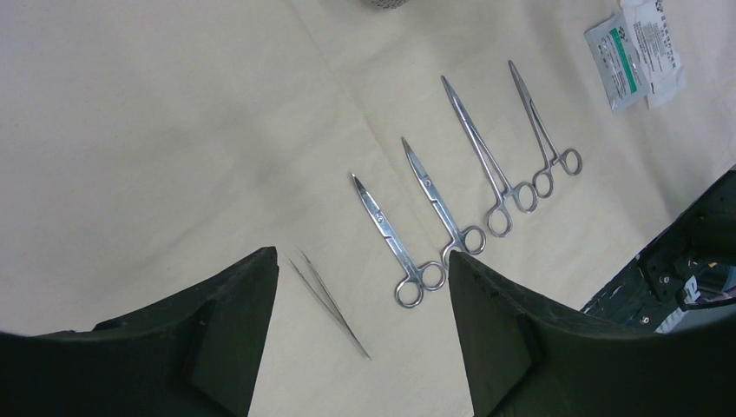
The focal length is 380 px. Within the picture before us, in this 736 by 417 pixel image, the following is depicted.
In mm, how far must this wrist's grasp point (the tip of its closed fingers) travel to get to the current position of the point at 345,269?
175

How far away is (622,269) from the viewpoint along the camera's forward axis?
0.435 meters

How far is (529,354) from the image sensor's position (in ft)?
0.247

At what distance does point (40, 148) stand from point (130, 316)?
0.780 feet

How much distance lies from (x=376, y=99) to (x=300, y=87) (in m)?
0.063

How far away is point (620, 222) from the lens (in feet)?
1.396

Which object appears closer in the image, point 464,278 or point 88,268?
point 464,278

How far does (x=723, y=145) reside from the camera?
47.0 centimetres

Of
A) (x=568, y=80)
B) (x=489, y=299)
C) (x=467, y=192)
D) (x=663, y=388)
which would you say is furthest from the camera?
(x=568, y=80)

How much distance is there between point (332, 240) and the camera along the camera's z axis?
1.030ft

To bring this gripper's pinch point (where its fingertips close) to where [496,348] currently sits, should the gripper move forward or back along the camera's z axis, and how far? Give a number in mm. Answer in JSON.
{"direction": "back", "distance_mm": 55}

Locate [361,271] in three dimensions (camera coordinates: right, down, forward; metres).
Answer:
(-0.005, 0.052, 0.326)

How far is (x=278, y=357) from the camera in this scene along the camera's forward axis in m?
0.309

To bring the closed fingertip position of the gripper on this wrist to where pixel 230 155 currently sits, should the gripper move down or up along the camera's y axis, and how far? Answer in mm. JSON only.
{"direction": "up", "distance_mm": 59}

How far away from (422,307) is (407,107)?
0.597 ft

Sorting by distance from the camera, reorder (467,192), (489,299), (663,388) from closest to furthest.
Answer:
1. (663,388)
2. (489,299)
3. (467,192)

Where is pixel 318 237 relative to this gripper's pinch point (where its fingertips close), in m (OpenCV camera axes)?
(-0.038, 0.004, 0.161)

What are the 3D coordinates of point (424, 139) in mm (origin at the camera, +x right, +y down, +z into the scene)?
(51, -64, 334)

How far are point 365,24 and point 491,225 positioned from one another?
8.48 inches

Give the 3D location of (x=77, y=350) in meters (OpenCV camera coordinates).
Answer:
(-0.037, 0.018, 0.047)

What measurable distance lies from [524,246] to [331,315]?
209 mm

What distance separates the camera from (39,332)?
0.252 metres

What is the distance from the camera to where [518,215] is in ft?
1.236

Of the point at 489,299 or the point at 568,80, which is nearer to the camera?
the point at 489,299

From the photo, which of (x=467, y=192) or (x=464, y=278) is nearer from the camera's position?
(x=464, y=278)

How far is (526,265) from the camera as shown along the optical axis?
38.6 centimetres

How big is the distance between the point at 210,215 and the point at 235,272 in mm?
186
